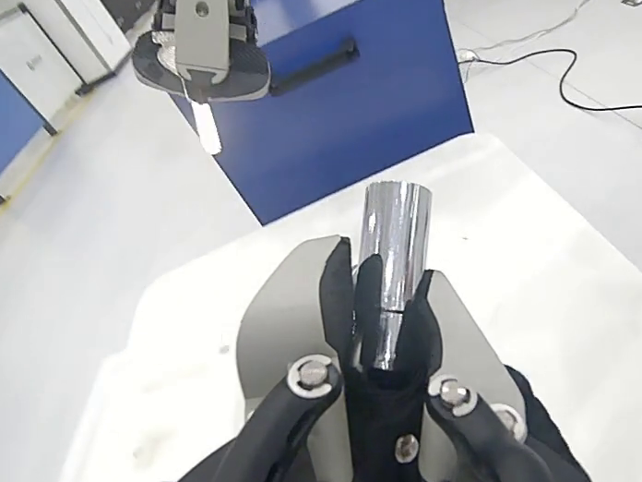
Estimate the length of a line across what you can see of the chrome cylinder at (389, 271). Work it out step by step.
True size ~ 4.9 cm
Opposite edges: (377, 366), (401, 181)
Size in pixels = sqrt((401 - 377)**2 + (366 - 181)**2) = 187 px
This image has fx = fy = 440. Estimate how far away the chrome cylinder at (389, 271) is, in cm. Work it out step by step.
Depth = focal length * true size / size in pixels = 440 * 4.9 / 187 = 11.5 cm
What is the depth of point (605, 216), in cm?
127.9
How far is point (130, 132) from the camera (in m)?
3.533
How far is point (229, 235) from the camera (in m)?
1.957
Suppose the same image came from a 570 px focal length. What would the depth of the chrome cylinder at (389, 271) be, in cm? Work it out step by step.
Depth = focal length * true size / size in pixels = 570 * 4.9 / 187 = 14.9 cm
